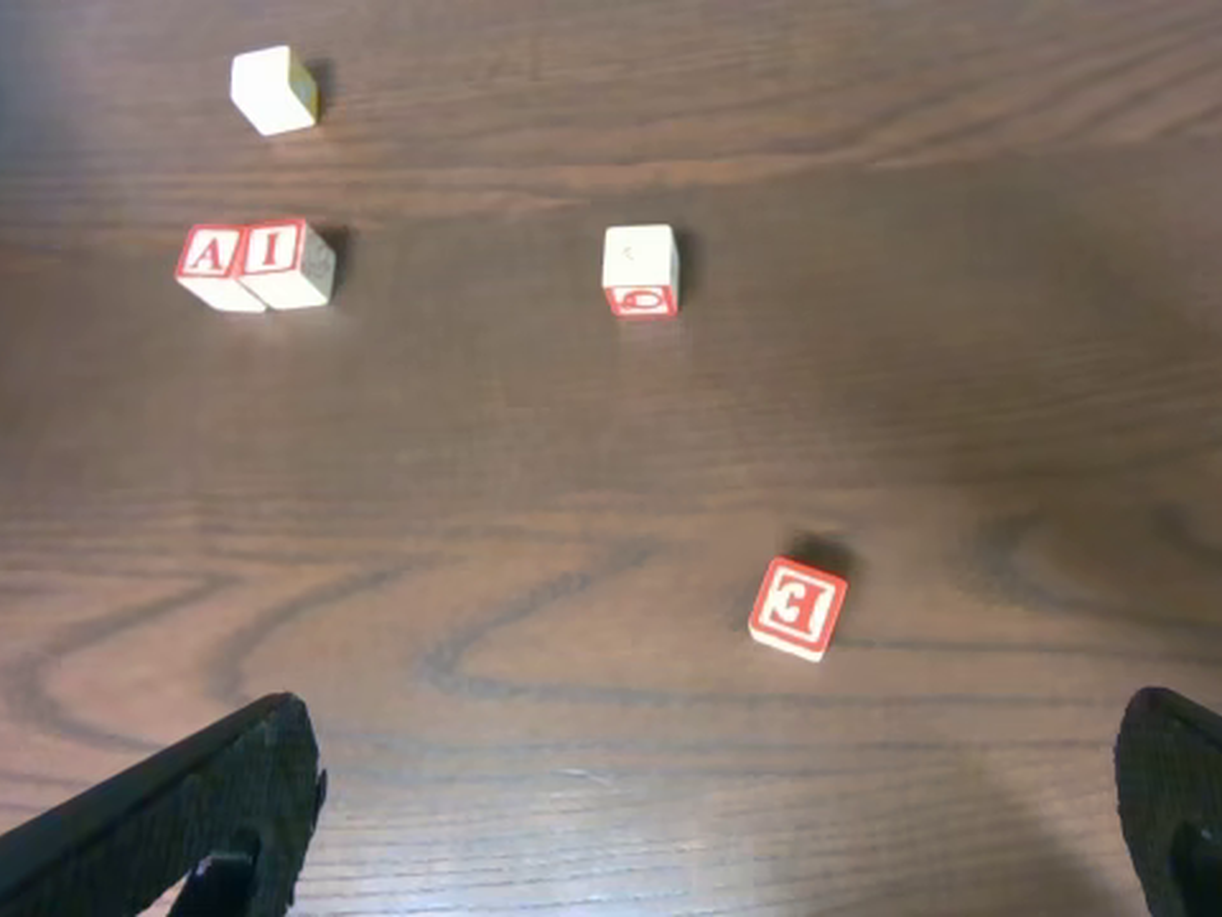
> So how far away from us is the white block located at (273,87) in this picture in cm? Format: JSON
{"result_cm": 43}
> What width must the gripper clear to close on the white block located at (273,87) in cm? Format: JSON
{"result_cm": 4}
